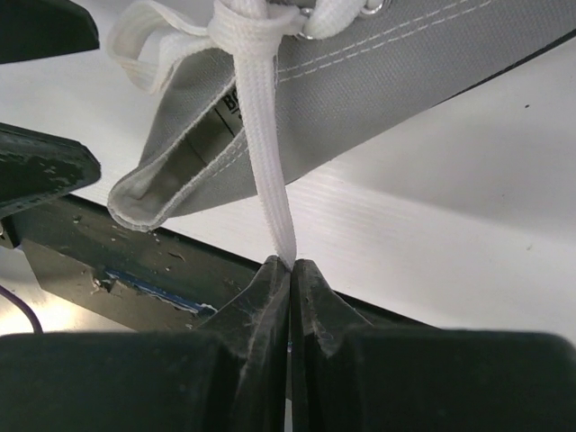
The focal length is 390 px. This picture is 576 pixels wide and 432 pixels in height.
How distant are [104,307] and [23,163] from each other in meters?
0.293

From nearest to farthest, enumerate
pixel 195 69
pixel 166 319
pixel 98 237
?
pixel 195 69 < pixel 98 237 < pixel 166 319

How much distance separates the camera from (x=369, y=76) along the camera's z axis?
4.17 inches

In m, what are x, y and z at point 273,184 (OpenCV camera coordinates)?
(-0.004, -0.009, 0.115)

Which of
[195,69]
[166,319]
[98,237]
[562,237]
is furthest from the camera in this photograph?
[166,319]

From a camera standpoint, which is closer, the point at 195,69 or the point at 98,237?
the point at 195,69

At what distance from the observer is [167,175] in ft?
0.445

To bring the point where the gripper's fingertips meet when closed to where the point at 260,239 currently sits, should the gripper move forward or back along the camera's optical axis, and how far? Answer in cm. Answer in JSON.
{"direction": "forward", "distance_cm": 8.2}

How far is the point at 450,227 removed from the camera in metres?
0.177

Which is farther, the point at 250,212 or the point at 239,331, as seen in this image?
the point at 250,212

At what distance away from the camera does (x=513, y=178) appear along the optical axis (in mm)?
153

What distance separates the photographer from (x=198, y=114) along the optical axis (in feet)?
0.403

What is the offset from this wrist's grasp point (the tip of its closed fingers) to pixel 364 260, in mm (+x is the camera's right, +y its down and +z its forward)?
(40, 6, 59)

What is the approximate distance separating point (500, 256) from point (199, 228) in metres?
0.170

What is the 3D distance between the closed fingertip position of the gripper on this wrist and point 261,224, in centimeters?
7.7

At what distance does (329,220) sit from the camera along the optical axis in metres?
0.203

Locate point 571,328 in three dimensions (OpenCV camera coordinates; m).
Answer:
(0.136, 0.054, 0.182)

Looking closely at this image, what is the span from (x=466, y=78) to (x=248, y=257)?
170 millimetres

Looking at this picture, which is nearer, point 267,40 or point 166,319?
point 267,40

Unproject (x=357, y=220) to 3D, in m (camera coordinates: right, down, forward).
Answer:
(0.035, 0.002, 0.196)

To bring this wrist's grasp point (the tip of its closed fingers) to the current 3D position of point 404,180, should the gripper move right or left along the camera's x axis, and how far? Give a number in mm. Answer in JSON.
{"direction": "right", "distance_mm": 51}

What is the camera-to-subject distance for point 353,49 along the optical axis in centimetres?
10.0

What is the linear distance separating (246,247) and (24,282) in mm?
294

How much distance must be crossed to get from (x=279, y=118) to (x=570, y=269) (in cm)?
14.5

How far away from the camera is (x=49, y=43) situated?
0.137m

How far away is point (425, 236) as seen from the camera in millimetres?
185

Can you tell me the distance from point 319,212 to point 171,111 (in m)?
0.099
